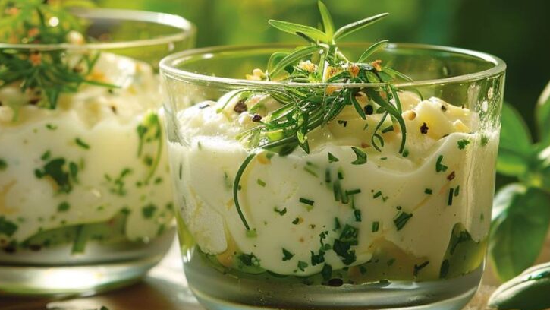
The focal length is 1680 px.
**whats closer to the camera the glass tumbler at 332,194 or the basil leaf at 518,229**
The glass tumbler

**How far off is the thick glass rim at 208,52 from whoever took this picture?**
About 17.8 inches

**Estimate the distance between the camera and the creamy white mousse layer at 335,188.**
About 15.7 inches

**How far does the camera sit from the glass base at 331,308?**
About 16.1 inches

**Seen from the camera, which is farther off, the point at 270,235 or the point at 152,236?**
The point at 152,236

